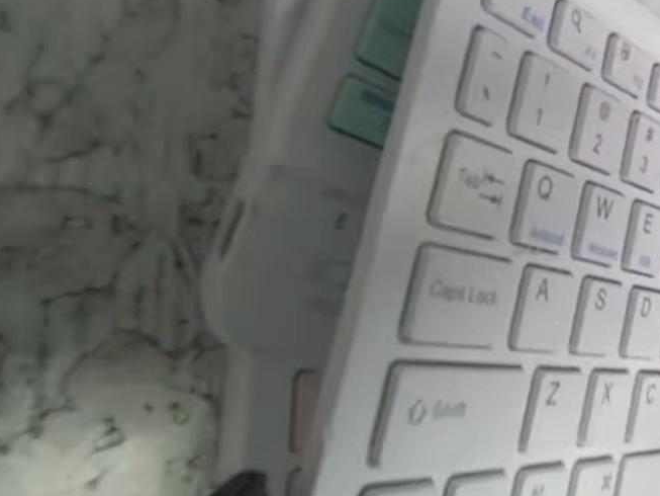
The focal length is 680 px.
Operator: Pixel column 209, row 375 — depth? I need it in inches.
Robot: ~6 in
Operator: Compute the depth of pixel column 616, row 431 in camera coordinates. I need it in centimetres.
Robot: ~13 cm
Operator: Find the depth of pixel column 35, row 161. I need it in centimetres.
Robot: ~14 cm
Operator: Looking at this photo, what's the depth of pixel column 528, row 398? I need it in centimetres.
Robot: ~11 cm
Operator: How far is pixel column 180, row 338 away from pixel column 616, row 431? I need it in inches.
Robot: ~3 in
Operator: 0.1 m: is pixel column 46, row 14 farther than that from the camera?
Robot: Yes
